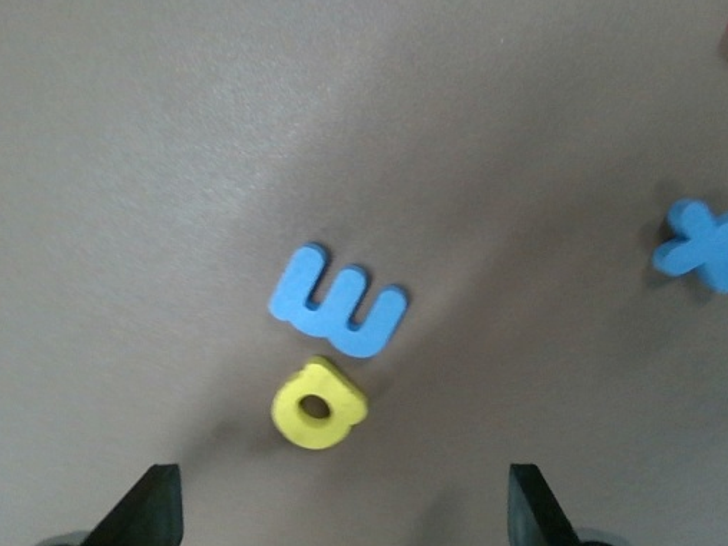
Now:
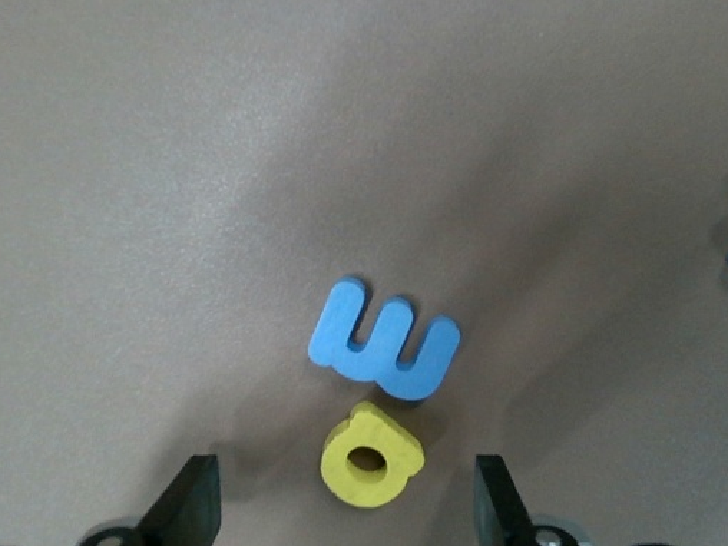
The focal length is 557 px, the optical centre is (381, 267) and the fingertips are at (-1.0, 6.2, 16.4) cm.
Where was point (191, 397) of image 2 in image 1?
[163, 340]
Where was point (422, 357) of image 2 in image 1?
[370, 321]
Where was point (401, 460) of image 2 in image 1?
[346, 410]
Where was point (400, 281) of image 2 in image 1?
[357, 251]
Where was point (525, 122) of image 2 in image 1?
[481, 118]
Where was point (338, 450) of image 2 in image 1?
[289, 396]
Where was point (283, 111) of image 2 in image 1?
[264, 88]
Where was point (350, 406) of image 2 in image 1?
[304, 358]
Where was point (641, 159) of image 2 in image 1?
[582, 162]
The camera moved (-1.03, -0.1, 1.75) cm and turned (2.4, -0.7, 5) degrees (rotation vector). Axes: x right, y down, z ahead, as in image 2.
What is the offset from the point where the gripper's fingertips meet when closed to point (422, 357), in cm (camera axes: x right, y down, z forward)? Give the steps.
In image 1: (370, 321)
Lens distortion: small
With the camera's turn undone = (370, 321) rotated by (-2.4, 0.7, -5) degrees = (383, 345)
Disparity in x = 383 - 422 = -39 px
Pixels from centre = 383 - 381 = 2 px
Depth = (focal length * move right - pixels from centre * move ahead) / disparity = (557 * (-1.03) - 2 * 1.75) / (-39) = (-573.71 - 3.5) / (-39) = -577.21 / (-39) = 14.8 cm
Right of the camera = (x - centre x) * depth / focal length = (422 - 381) * 14.8 / 557 = 1.1 cm
Down from the camera = (y - centre y) * depth / focal length = (357 - 267) * 14.8 / 557 = 2.4 cm
Offset = (right, down, depth) - fingertips = (1.1, 2.4, 14.8) - (-1.0, 6.2, 16.4) = (2.1, -3.8, -1.6) cm
Between the fingers? no
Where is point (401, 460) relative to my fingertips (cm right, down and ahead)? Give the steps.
In image 1: (346, 410)
Lens distortion: small
With the camera's turn undone = (346, 410) rotated by (-2.4, 0.7, -5) degrees = (366, 437)
Disparity in x = 366 - 401 = -35 px
Pixels from centre = 366 - 381 = -15 px
Depth = (focal length * move right - pixels from centre * move ahead) / disparity = (557 * (-1.03) - (-15) * 1.75) / (-35) = (-573.71 - (-26.25)) / (-35) = -547.46 / (-35) = 15.6 cm
Right of the camera = (x - centre x) * depth / focal length = (401 - 381) * 15.6 / 557 = 0.6 cm
Down from the camera = (y - centre y) * depth / focal length = (460 - 267) * 15.6 / 557 = 5.4 cm
Offset = (right, down, depth) - fingertips = (0.6, 5.4, 15.6) - (-1.0, 6.2, 16.4) = (1.6, -0.8, -0.8) cm
Between the fingers? yes
